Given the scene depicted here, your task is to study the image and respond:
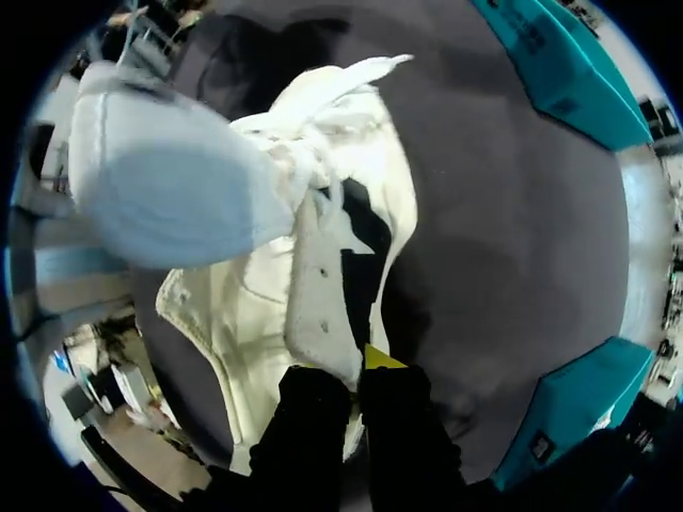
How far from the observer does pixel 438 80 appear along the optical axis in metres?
0.197

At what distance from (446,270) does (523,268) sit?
105 millimetres

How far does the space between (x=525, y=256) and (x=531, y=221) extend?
44 mm

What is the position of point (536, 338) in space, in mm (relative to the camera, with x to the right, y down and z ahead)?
(241, 102, 216)

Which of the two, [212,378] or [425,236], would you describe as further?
[212,378]

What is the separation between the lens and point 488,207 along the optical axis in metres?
0.208

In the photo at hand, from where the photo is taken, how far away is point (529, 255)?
20.9 centimetres

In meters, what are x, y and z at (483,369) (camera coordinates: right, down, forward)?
(0.157, 0.132, 0.221)

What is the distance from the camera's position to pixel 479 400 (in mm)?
224

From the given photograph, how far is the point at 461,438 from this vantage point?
230 millimetres

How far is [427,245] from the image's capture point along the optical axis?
0.213 meters

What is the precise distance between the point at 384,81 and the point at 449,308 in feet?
0.884

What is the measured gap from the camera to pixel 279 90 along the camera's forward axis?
20.4cm

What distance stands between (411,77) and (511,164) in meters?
0.160

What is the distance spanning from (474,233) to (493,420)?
282 mm

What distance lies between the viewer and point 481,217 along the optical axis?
0.209 meters

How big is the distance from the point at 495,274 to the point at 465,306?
50 mm

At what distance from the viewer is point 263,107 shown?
0.206 meters

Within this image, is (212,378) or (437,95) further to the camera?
(212,378)

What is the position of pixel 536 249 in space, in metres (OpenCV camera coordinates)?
(0.219, -0.016, 0.208)
